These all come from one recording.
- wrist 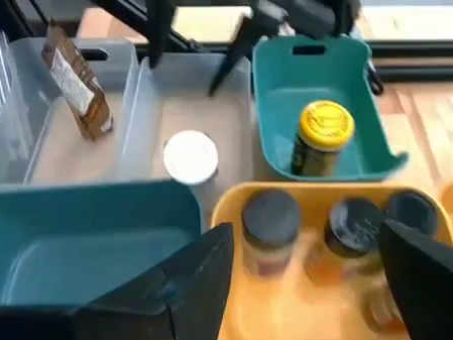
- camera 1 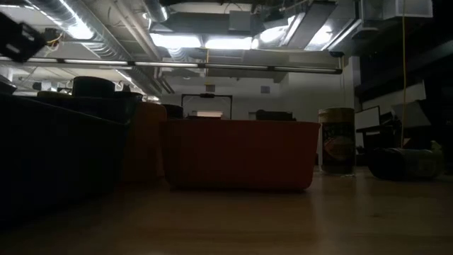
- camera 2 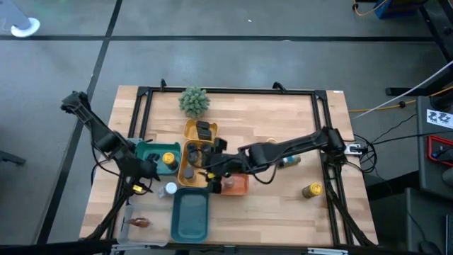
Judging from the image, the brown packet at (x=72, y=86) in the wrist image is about 4.6 in long.
